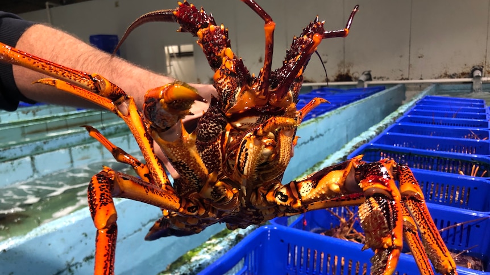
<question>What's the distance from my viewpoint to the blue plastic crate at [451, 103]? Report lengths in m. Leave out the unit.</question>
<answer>3.29</answer>
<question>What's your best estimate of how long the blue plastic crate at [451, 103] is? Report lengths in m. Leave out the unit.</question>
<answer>0.58</answer>
